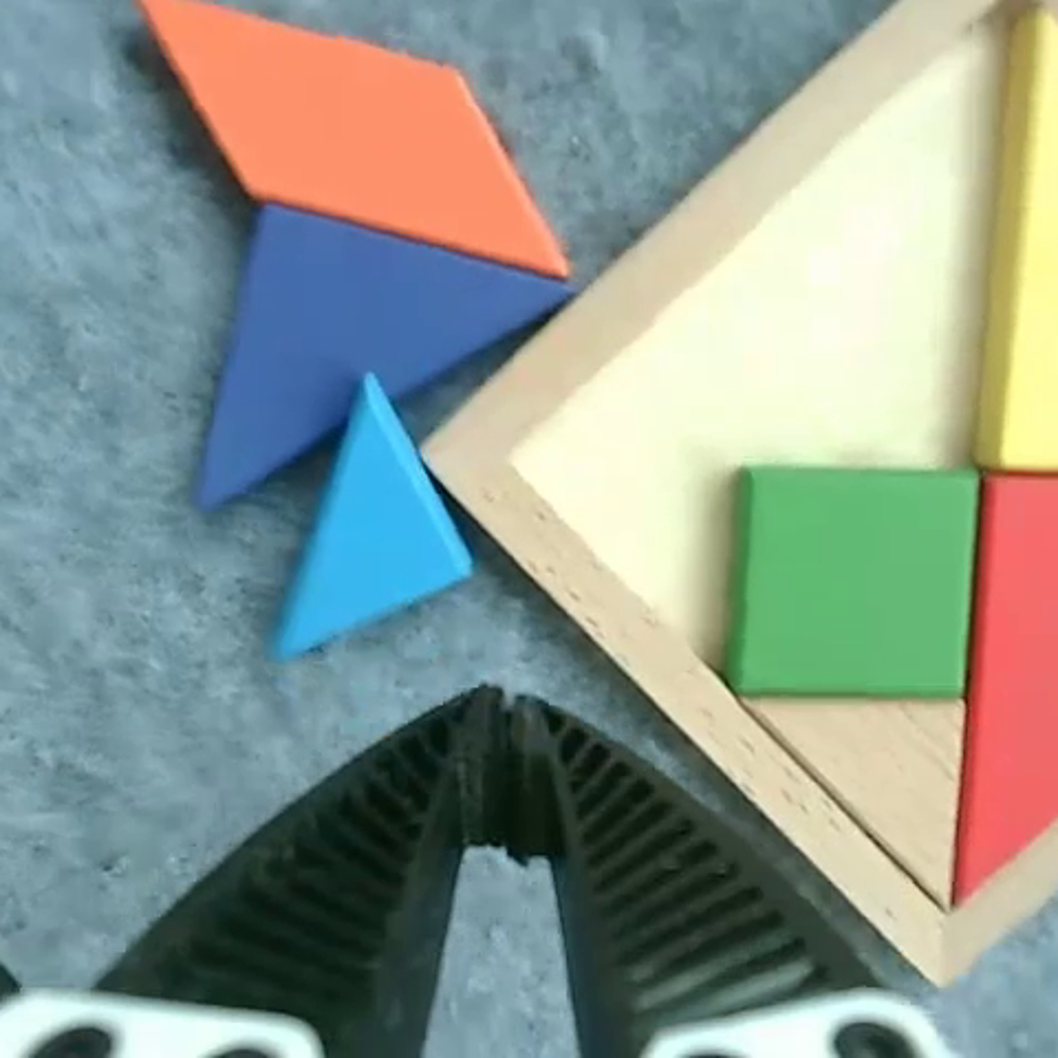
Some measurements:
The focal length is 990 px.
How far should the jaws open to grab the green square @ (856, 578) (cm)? 3.6 cm.
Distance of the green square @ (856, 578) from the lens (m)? 0.150 m.
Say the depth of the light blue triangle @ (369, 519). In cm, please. 14.9 cm.
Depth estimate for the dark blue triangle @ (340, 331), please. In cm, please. 14.7 cm.
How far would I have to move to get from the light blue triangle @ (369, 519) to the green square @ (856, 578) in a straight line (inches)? 2.9 in.
